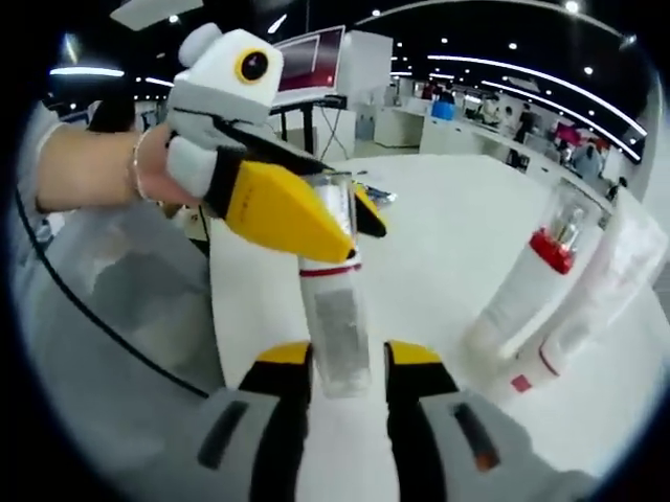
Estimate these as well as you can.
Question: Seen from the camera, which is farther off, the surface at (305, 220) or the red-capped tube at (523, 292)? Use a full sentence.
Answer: Of the surface at (305, 220) and the red-capped tube at (523, 292), the more remote from the camera is the red-capped tube at (523, 292).

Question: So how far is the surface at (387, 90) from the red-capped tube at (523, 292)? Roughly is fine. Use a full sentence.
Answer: Going straight from the surface at (387, 90) to the red-capped tube at (523, 292) covers 4.25 m.

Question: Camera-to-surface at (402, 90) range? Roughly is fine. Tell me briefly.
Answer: The surface at (402, 90) sits 4.14 m from the camera.

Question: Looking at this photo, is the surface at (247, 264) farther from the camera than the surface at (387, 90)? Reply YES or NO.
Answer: NO

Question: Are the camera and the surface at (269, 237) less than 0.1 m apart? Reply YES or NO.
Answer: YES

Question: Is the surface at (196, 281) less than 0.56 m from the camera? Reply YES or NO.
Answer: YES

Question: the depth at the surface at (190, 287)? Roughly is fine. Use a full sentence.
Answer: In camera coordinates, the surface at (190, 287) has a depth of 0.21 m.

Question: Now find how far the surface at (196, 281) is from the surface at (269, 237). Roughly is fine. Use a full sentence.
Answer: The surface at (269, 237) and the surface at (196, 281) sit about 0.23 m from each other.

